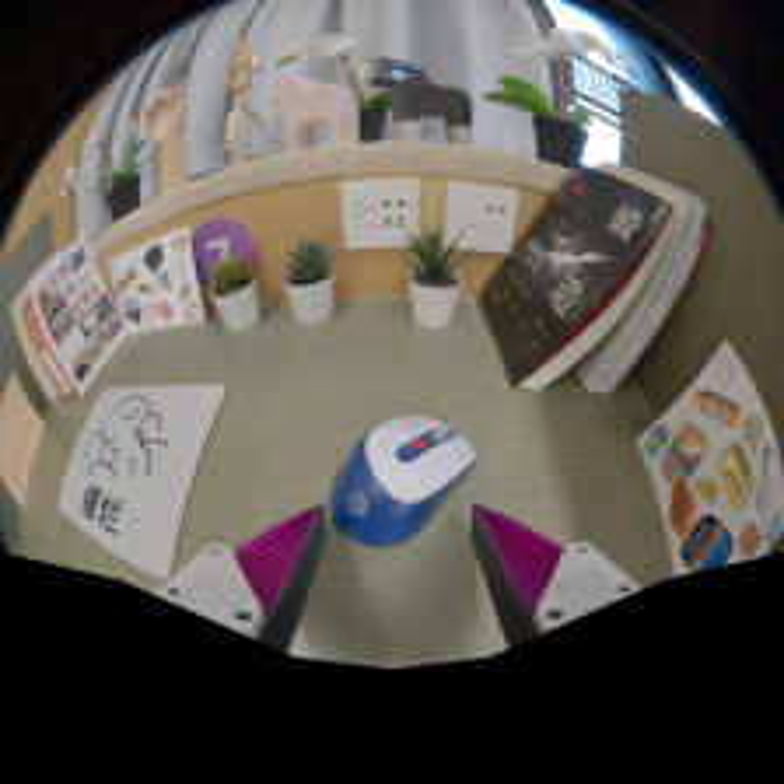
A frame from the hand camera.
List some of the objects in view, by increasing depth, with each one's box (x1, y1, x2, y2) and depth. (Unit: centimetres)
- blue and white mouse: [332, 416, 476, 546], 18.5 cm
- black book: [480, 168, 676, 392], 20.2 cm
- white power outlet: [444, 182, 518, 252], 30.9 cm
- white power outlet: [340, 178, 420, 248], 31.0 cm
- purple round card: [192, 217, 259, 287], 32.2 cm
- small potted succulent: [210, 256, 259, 332], 32.5 cm
- small potted succulent: [287, 242, 332, 326], 32.6 cm
- small potted succulent: [399, 228, 469, 329], 33.8 cm
- sticker sheet: [112, 228, 206, 332], 34.4 cm

